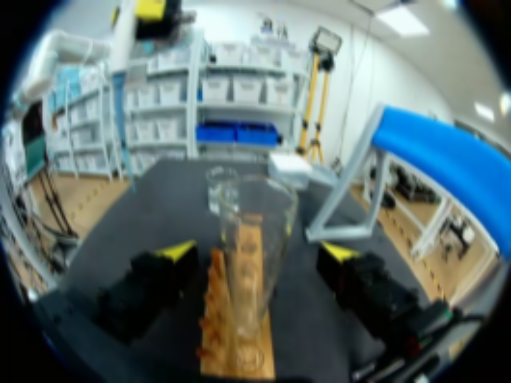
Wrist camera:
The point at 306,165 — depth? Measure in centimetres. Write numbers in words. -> Forty-eight centimetres.
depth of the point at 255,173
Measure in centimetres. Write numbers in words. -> Fifty-four centimetres.
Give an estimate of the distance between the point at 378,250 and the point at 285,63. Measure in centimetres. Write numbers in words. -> One hundred seventy-five centimetres.
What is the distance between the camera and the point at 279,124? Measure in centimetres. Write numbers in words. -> Two hundred fifteen centimetres.
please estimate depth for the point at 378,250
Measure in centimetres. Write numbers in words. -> Twenty-seven centimetres.
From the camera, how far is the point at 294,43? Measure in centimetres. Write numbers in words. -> One hundred sixty centimetres.
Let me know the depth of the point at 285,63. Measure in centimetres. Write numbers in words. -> One hundred thirty-six centimetres.
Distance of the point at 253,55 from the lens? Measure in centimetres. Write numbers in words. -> One hundred thirty centimetres.
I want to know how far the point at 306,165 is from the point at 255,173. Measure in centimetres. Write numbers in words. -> Sixteen centimetres.
